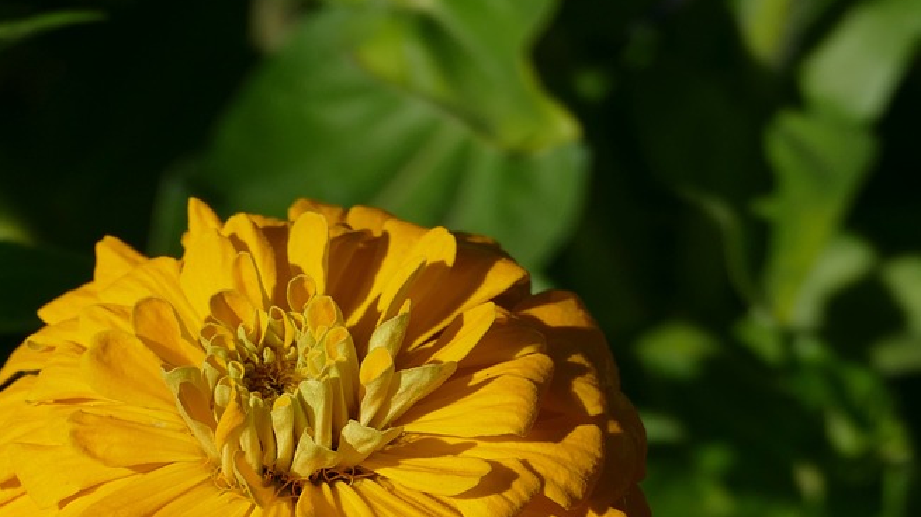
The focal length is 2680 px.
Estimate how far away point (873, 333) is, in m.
0.488
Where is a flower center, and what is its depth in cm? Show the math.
Location: (295, 394)
Opposite edges: (184, 415), (452, 364)
Apparent size = √((452 − 184)² + (415 − 364)²) = 273 px
Actual size ≈ 3.1 cm
Distance from the camera = focal length × actual size ÷ apparent size = 2680 × 3.1 ÷ 273 = 30.4 cm
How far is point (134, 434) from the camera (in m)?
0.298
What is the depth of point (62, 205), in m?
0.533
